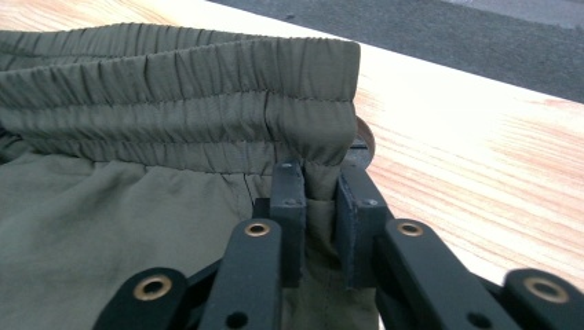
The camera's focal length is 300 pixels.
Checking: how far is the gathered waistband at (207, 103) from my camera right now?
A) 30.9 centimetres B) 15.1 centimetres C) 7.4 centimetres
B) 15.1 centimetres
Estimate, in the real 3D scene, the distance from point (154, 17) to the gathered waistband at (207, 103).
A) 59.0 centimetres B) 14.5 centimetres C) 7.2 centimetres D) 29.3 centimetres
B) 14.5 centimetres
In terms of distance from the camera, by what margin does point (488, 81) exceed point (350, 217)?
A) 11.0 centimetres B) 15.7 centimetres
A) 11.0 centimetres
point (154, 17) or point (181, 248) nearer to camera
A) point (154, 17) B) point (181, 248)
B) point (181, 248)
